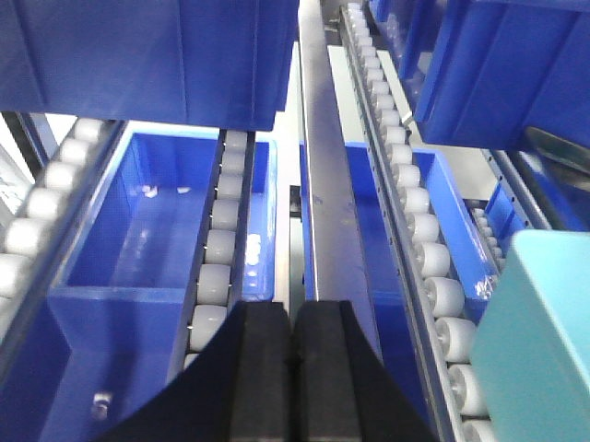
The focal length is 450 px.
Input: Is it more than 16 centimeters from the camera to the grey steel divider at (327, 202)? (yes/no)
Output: yes
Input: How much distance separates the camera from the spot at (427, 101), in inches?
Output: 18.4 inches
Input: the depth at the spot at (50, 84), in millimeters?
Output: 448 millimeters
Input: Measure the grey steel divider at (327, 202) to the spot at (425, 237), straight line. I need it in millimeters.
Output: 88 millimeters
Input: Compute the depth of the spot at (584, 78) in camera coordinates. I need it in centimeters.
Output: 42.0 centimeters
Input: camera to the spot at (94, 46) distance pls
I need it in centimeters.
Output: 41.5 centimeters
